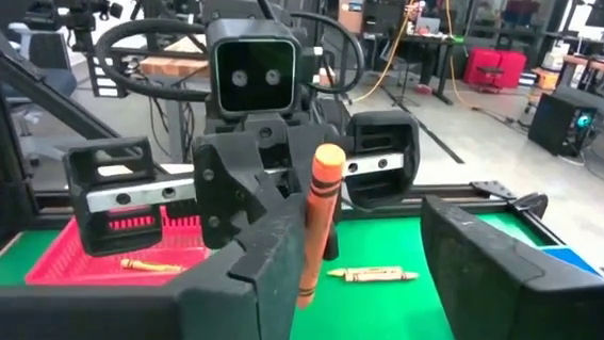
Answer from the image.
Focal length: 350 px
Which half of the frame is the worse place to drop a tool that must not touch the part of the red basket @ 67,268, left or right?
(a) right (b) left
b
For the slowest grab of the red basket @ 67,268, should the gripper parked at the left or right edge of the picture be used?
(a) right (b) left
a
